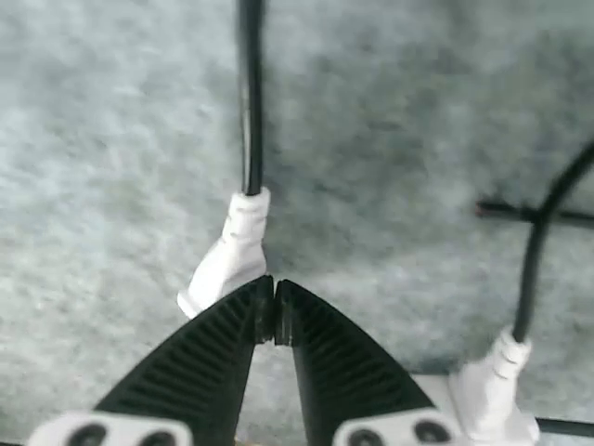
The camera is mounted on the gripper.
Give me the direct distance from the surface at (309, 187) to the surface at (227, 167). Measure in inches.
About 0.8 inches, straight-line.
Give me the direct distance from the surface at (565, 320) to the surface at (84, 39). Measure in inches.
About 6.0 inches, straight-line.
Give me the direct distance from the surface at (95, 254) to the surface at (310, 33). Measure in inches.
About 3.5 inches, straight-line.
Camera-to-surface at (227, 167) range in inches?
Somewhere near 4.0 inches.
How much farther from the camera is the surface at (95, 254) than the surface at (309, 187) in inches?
0.8 inches, approximately.
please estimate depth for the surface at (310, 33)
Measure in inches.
It's about 3.2 inches away.
